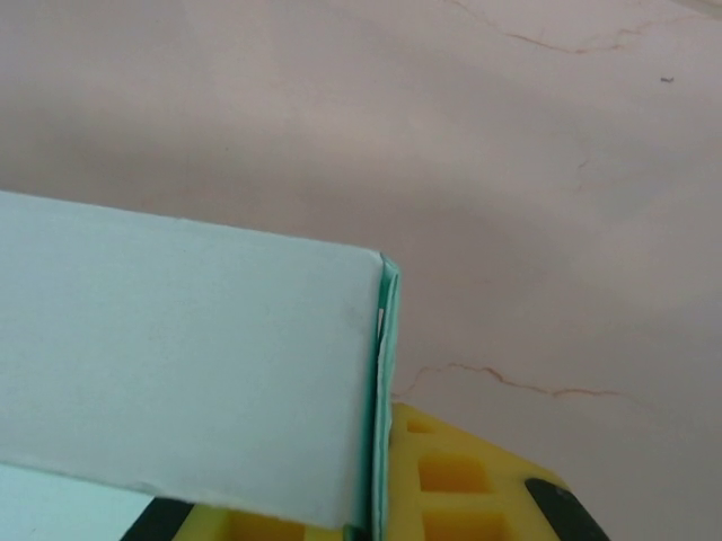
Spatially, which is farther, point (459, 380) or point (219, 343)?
point (459, 380)

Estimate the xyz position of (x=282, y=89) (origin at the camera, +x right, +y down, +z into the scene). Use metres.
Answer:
(-0.036, -0.085, 0.208)

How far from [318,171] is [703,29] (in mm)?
216

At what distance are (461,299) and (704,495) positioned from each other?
106mm

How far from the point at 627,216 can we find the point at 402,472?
173mm

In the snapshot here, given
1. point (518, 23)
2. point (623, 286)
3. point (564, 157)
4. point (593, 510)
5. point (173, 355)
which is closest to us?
point (173, 355)

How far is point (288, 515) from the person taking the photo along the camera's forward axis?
0.058 metres

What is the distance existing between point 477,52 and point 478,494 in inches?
8.53

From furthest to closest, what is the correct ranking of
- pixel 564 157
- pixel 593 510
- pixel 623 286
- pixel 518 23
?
pixel 518 23, pixel 564 157, pixel 623 286, pixel 593 510

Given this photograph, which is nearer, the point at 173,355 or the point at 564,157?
the point at 173,355

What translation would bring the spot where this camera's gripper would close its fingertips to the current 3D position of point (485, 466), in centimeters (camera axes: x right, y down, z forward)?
(1.8, -0.4, -2.8)

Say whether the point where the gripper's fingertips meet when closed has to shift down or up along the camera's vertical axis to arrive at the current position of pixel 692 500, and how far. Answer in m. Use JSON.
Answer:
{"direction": "down", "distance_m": 0.046}

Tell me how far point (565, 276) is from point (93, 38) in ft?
0.810

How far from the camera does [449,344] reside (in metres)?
0.168

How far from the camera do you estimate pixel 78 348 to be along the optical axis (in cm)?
6.1

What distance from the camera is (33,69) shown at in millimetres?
208

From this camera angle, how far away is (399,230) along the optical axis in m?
0.184

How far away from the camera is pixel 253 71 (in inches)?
8.32

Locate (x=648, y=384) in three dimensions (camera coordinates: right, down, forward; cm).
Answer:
(10.8, 4.3, 16.5)

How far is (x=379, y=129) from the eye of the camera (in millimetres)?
202

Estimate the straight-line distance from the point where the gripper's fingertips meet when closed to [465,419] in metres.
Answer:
0.077

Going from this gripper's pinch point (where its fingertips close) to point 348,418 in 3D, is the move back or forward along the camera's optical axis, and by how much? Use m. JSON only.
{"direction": "back", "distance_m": 0.037}

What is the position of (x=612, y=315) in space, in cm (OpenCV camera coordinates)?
(10.0, 1.8, 17.4)

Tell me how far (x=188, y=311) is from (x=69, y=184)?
0.164 m

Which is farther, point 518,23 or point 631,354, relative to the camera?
point 518,23

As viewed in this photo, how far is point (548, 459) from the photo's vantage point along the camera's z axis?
155 millimetres

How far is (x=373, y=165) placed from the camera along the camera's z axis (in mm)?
195
